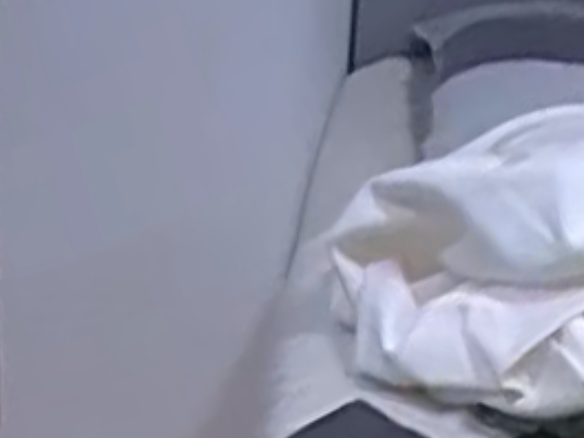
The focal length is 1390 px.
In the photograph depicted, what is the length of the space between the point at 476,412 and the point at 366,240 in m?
0.19

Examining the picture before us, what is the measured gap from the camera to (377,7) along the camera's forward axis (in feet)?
6.03

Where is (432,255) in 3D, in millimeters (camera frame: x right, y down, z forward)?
(120, 31, 1180)

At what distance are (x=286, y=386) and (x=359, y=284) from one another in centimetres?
11.9

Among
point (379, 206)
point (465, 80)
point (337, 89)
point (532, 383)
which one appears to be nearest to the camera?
point (532, 383)

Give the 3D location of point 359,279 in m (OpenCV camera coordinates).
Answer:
(0.055, 0.049, 1.128)

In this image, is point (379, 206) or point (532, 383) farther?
point (379, 206)

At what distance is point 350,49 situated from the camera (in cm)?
184.7

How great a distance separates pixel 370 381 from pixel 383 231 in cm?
12.8

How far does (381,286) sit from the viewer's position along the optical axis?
111.6 centimetres

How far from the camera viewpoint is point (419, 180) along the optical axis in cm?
113.2

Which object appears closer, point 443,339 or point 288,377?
point 443,339

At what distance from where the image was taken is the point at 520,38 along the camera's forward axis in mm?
1681

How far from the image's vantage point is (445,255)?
1.17 meters

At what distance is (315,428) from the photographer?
3.549 ft

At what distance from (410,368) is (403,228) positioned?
0.14 metres

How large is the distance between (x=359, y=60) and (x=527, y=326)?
907 mm

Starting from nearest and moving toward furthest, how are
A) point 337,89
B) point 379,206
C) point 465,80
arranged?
point 379,206 < point 465,80 < point 337,89

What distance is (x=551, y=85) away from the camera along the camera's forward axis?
1537 millimetres

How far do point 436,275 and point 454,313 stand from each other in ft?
0.33

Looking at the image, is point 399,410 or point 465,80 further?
point 465,80

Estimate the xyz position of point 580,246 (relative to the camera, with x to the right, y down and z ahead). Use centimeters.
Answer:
(21.1, 2.0, 100.7)

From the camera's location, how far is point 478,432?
105.0cm
